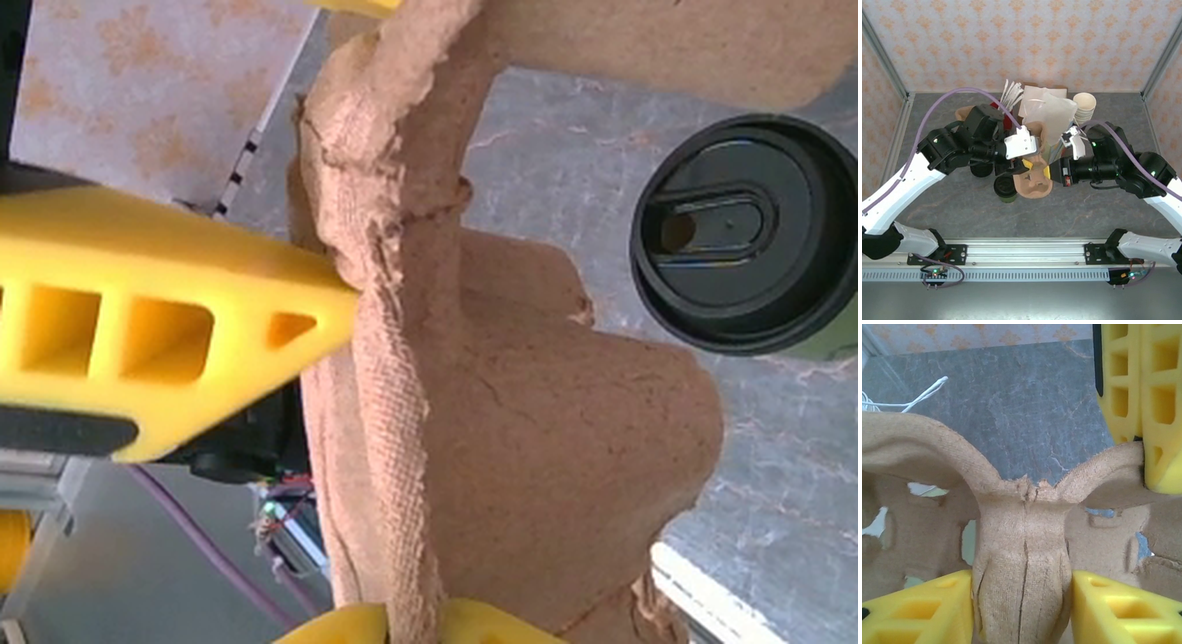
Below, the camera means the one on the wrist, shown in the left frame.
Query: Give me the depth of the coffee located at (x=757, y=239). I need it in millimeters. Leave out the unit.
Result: 314
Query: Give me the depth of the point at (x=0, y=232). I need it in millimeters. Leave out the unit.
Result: 100
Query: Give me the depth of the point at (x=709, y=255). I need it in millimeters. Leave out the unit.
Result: 323
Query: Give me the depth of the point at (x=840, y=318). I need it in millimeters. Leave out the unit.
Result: 321
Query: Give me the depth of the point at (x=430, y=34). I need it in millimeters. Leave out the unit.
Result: 72
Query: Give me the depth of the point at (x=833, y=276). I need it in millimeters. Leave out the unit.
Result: 306
